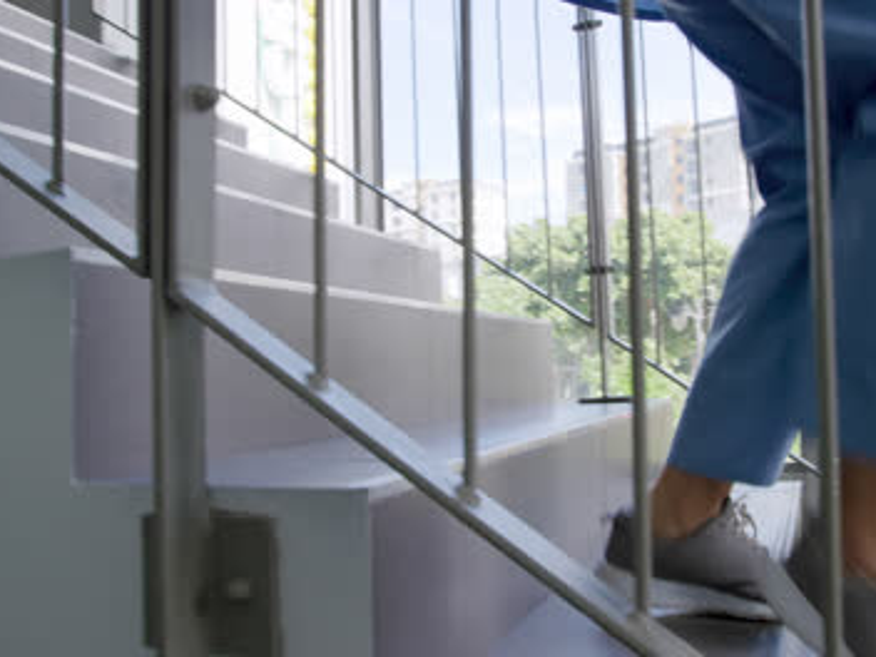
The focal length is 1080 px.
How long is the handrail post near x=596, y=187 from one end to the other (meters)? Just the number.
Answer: 0.96
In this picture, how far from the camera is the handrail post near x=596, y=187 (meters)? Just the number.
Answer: 2.64
